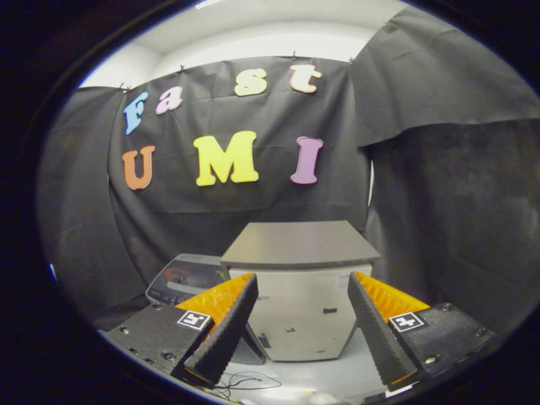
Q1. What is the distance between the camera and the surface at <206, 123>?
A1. 0.876 m

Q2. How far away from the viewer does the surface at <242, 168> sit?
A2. 0.910 m

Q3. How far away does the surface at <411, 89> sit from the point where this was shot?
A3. 0.292 m

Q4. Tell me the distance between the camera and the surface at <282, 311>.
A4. 0.389 m

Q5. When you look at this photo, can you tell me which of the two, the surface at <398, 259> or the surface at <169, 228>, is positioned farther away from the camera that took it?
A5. the surface at <169, 228>

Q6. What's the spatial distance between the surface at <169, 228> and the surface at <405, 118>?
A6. 1.337 m

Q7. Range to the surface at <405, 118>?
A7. 0.368 m

